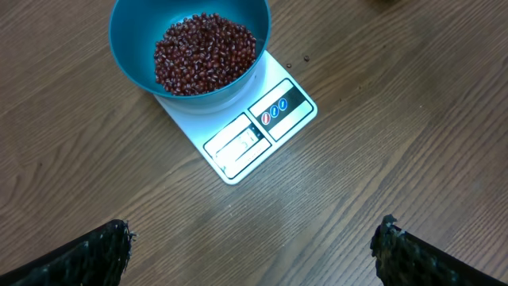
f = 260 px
Side offset from my fingertips to the deep bright blue bowl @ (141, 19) (m)? -> Something like 0.134 m to the left.
Estimate the left/right move needed to align the gripper with the white scale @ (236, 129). I need it in m. -> 0.023 m to the left, roughly.
Along the approach vector, what's the offset from the TCP to the white scale (m)? -> Around 0.230 m to go.
Along the gripper's pointing direction, how far is the fingertip plane from the deep bright blue bowl (m)? -> Roughly 0.265 m ahead of the tips.
